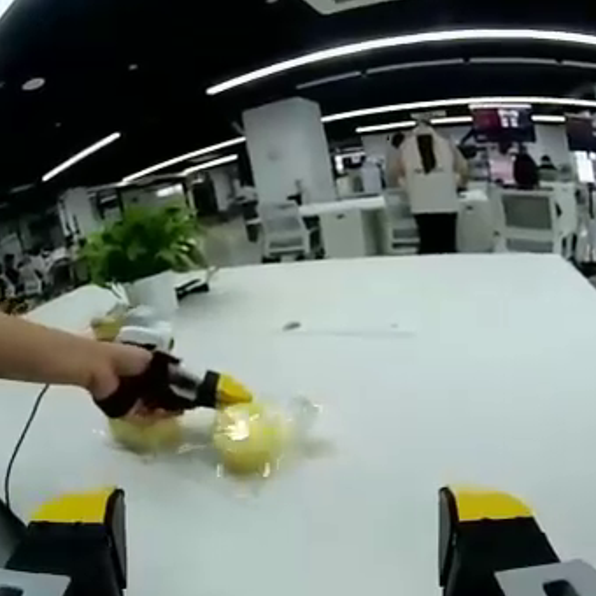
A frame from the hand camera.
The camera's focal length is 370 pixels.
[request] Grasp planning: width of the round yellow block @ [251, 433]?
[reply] 3.1 in.
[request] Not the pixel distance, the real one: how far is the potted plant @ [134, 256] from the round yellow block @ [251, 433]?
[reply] 25.4 in.
